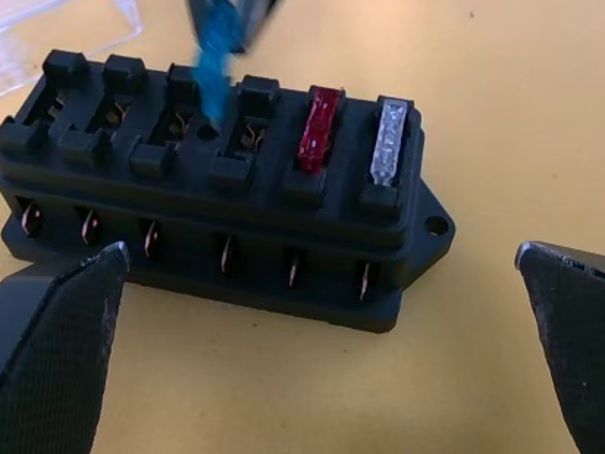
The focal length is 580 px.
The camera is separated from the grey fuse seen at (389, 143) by 4.7 in.
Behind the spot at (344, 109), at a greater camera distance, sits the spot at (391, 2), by 2.6 in.
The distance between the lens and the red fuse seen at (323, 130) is 4.7 in.
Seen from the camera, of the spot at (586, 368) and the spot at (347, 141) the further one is the spot at (347, 141).
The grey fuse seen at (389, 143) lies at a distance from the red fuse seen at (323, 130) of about 0.5 in.
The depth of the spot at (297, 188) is 4.4 in.
